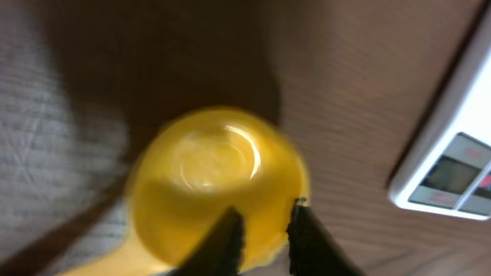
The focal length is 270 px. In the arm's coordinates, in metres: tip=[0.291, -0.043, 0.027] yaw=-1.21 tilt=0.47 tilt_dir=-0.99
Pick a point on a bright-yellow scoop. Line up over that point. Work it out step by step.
Bright-yellow scoop: at (219, 163)
Where the gripper would land: (238, 184)
Error right in the picture ≈ -0.007 m
Error up in the picture ≈ 0.010 m
Picture right, in the arm's axes = (cos(yaw), sin(yaw)) = (cos(-1.21), sin(-1.21)) = (0.353, -0.936)
Picture up, in the arm's axes = (-sin(yaw), cos(yaw)) = (0.936, 0.353)
Move = error right * picture right + error up * picture up = -0.007 * (0.353, -0.936) + 0.010 * (0.936, 0.353) = (0.007, 0.010) m
New position = tip + move = (0.291, -0.043) + (0.007, 0.010) = (0.298, -0.033) m
Distance to move = sqrt(0.007^2 + 0.010^2) = 0.012 m
Lined up before moving (within 0.02 m)? 0.012 < 0.02, so yes
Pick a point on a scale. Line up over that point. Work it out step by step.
Scale: at (464, 169)
Where the gripper would land: (238, 184)
Error right in the picture ≈ 0.163 m
Error up in the picture ≈ -0.027 m (measured in the arm's xy plane; from this camera angle, the point appears above the landing spot)
Picture right, in the arm's axes = (cos(yaw), sin(yaw)) = (cos(-1.21), sin(-1.21)) = (0.353, -0.936)
Picture up, in the arm's axes = (-sin(yaw), cos(yaw)) = (0.936, 0.353)
Move = error right * picture right + error up * picture up = 0.163 * (0.353, -0.936) + (-0.027) * (0.936, 0.353) = (0.032, -0.162) m
New position = tip + move = (0.291, -0.043) + (0.032, -0.162) = (0.323, -0.205) m
Distance to move = sqrt(0.032^2 + (-0.162)^2) = 0.165 m
Lined up before moving (within 0.02 m)? 0.165 >= 0.02, so no
